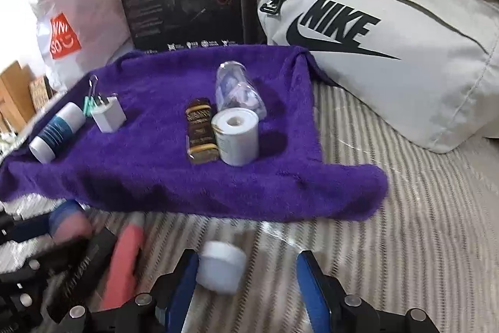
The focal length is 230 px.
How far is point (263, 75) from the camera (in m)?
0.238
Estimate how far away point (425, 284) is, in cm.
10.4
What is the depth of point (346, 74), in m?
0.194
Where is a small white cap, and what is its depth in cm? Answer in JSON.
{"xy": [222, 270], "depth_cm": 11.0}
